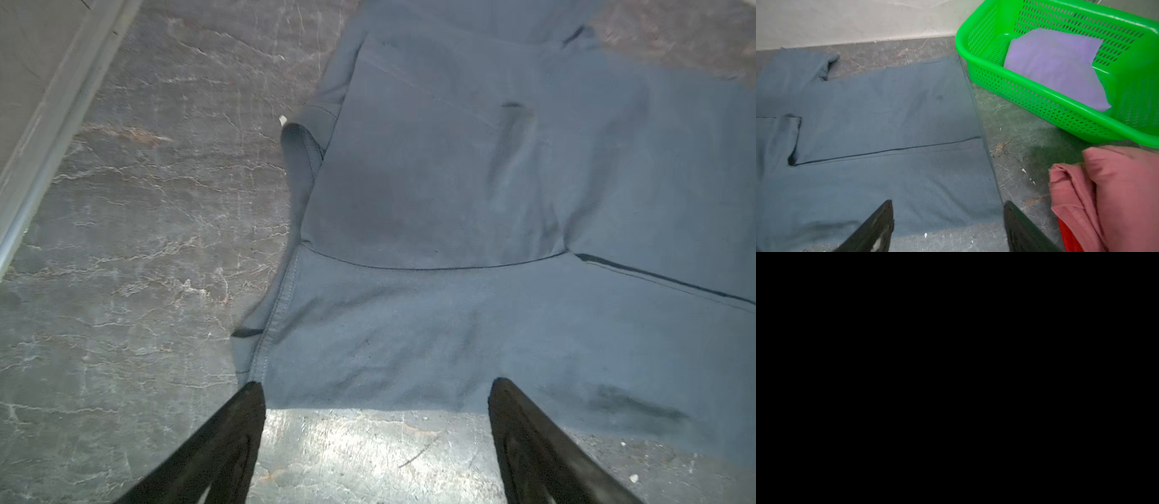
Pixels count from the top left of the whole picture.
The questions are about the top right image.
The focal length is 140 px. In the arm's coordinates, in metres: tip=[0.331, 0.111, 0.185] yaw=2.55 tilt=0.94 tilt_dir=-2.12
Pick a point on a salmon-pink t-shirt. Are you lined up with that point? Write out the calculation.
Salmon-pink t-shirt: pixel (1115, 196)
Spot straight below the gripper: (953, 204)
Gap right in the image ≈ 0.191 m
Gap up in the image ≈ 0.007 m
Image right, in the arm's axes = (cos(yaw), sin(yaw)) = (cos(2.55), sin(2.55)) = (-0.830, 0.558)
Image up, in the arm's axes = (-sin(yaw), cos(yaw)) = (-0.558, -0.830)
Move = gap right × image right + gap up × image up = 0.191 × (-0.830, 0.558) + 0.007 × (-0.558, -0.830) = (-0.162, 0.101) m
Goal = tip + move = (0.331, 0.111) + (-0.162, 0.101) = (0.169, 0.212) m
Distance to move = √((-0.162)² + 0.101²) = 0.191 m
Lined up (within 0.02 m)? 0.191 ≥ 0.02, so no
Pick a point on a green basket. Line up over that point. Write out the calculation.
Green basket: pixel (1028, 96)
Spot straight below the gripper: (953, 204)
Gap right in the image ≈ 0.144 m
Gap up in the image ≈ 0.166 m
Image right, in the arm's axes = (cos(yaw), sin(yaw)) = (cos(2.55), sin(2.55)) = (-0.830, 0.558)
Image up, in the arm's axes = (-sin(yaw), cos(yaw)) = (-0.558, -0.830)
Move = gap right × image right + gap up × image up = 0.144 × (-0.830, 0.558) + 0.166 × (-0.558, -0.830) = (-0.212, -0.057) m
Goal = tip + move = (0.331, 0.111) + (-0.212, -0.057) = (0.119, 0.054) m
Distance to move = √((-0.212)² + (-0.057)²) = 0.220 m
Lined up to begin with (within 0.02 m)? 0.220 ≥ 0.02, so no
